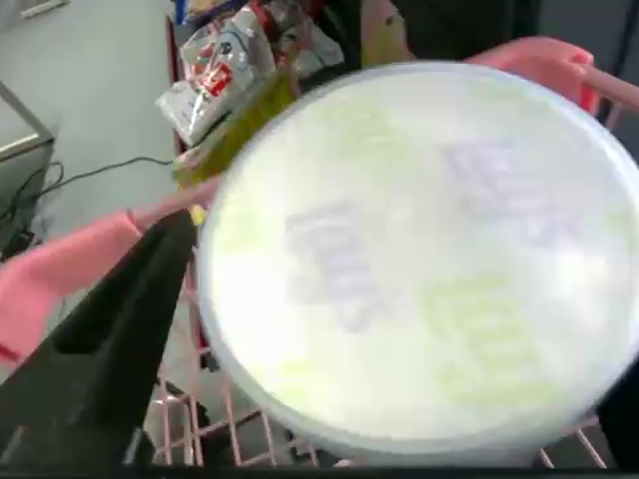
camera to pixel (305, 83) longer than camera to pixel (131, 116)?
No
How far away from the viewer does pixel (218, 99) sit? Roughly is fine. Use a full sentence.
From the lens, pixel (218, 99) is about 61 cm away.
For this photo, is pixel (603, 40) or pixel (133, 383) closer to the camera? Use a full sentence.
Weighing pixel (603, 40) against pixel (133, 383) for camera distance, the nearer is pixel (133, 383).
Find the distance between pixel (236, 39) and pixel (131, 116). Roughly is fine. Use a full sentence.
The actual distance between pixel (236, 39) and pixel (131, 116) is close to 125 cm.
From this vantage point, how far off is pixel (236, 39)? Roughly is fine. Use a full sentence.
The distance between the lens and pixel (236, 39) is 63 cm.
What distance separates pixel (28, 298) from the camera? Roughly is fine. Use a full sentence.
Pixel (28, 298) lies at roughly 22 cm from the camera.
Tell me the distance between pixel (603, 40) and pixel (305, 83). Roughly is fine. Use a full sentence.
Pixel (603, 40) and pixel (305, 83) sit about 45 cm from each other.
